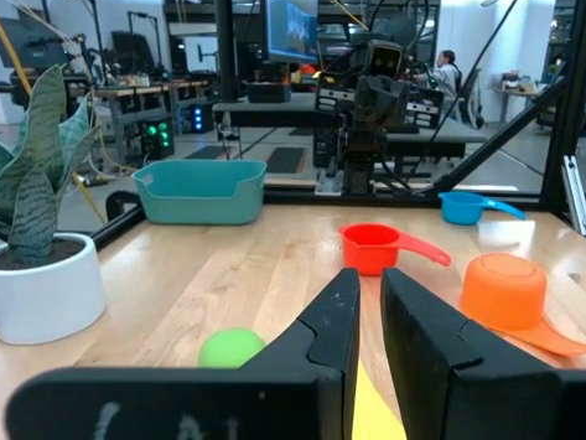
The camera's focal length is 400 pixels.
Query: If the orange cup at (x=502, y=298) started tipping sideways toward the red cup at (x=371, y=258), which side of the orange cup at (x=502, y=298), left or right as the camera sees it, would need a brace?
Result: left
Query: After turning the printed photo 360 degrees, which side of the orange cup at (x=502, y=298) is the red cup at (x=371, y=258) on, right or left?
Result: left
